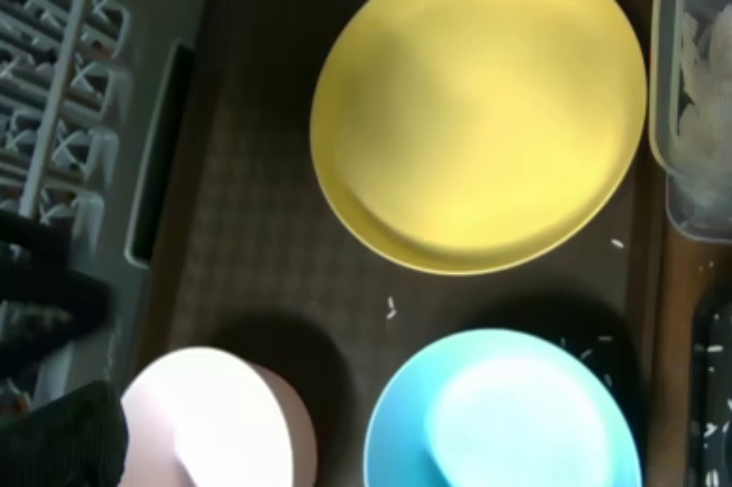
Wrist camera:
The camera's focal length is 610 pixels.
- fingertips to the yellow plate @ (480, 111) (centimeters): 26.8
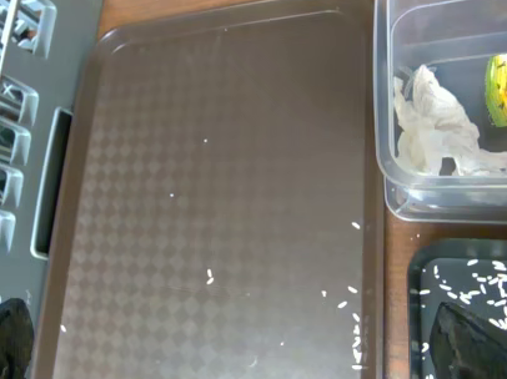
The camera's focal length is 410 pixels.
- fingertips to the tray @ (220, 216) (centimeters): 25.1
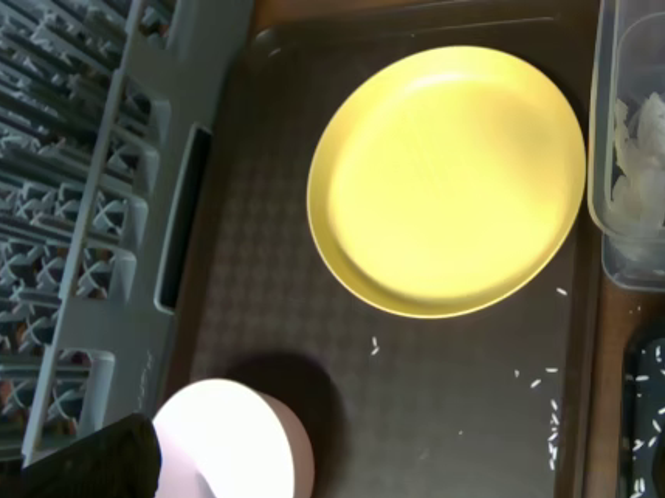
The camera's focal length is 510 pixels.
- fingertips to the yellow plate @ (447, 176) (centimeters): 27.0
